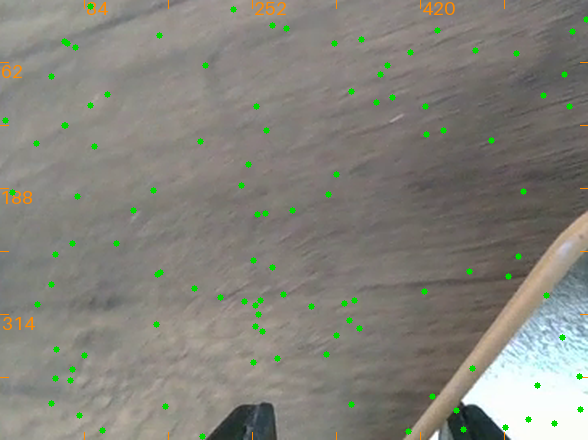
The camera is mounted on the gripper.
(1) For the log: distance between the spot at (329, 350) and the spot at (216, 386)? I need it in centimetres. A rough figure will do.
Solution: About 3 cm
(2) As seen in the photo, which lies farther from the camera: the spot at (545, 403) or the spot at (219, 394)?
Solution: The spot at (219, 394)
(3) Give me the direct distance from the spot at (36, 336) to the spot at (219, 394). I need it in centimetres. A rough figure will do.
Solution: About 6 cm
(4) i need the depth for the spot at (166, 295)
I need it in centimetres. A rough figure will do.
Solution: About 16 cm
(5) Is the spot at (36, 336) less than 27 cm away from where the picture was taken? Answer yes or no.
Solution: Yes
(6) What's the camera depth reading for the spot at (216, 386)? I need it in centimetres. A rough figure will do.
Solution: About 16 cm
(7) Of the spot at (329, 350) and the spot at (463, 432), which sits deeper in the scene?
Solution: The spot at (329, 350)
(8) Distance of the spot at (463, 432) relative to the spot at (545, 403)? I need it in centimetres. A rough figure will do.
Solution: About 5 cm
